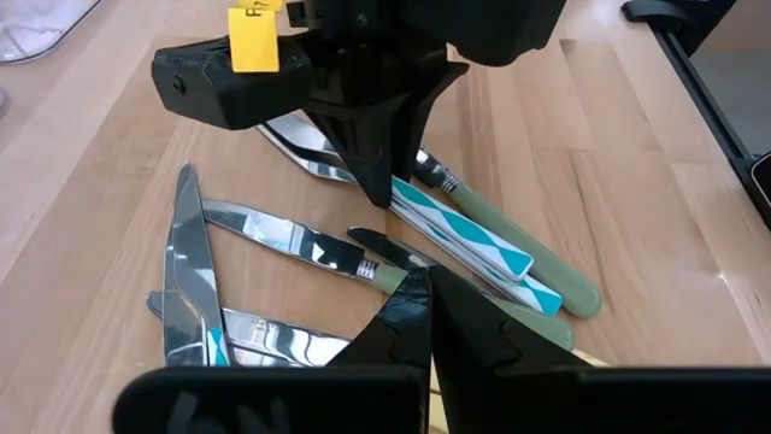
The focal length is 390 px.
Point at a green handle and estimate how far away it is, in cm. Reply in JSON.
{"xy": [552, 271], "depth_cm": 20.2}
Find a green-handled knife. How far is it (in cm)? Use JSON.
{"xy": [284, 235], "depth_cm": 21.2}
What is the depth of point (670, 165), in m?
0.26
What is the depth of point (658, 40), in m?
0.35
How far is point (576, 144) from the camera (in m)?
0.27
